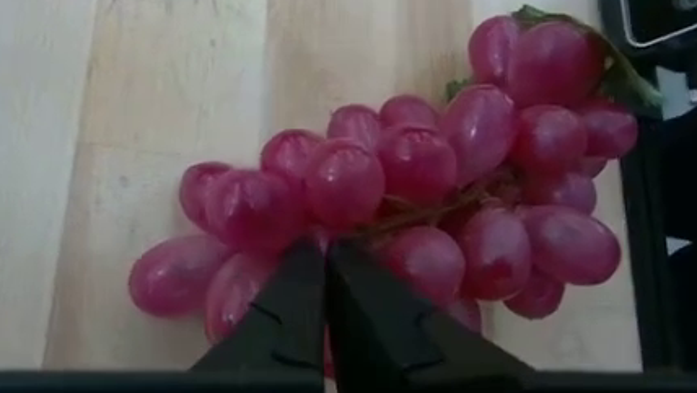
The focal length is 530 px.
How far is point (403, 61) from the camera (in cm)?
16.7
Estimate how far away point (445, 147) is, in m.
0.11
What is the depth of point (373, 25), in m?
0.17
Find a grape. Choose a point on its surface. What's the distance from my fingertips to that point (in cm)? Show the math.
Where the fingertips would meet: pixel (325, 258), depth ~ 11.0 cm
Grape: pixel (176, 268), depth ~ 11.4 cm
Ahead = object depth - fingertip depth = 11.4 - 11.0 = 0.4 cm
Right of the fingertips ~ -3.2 cm
Down from the fingertips ~ 0.3 cm
Distance = sqrt(ahead**2 + right**2 + down**2) = sqrt(0.4**2 + (-3.2)**2 + 0.3**2) = 3.2 cm
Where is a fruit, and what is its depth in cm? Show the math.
Location: (414, 152)
Opposite edges: (417, 126), (417, 203)
Span in the image = 203 - 126 = 77 px
True span ~ 1.6 cm
Distance from the camera = focal length * true span / span in the image = 530 * 1.6 / 77 = 11.0 cm
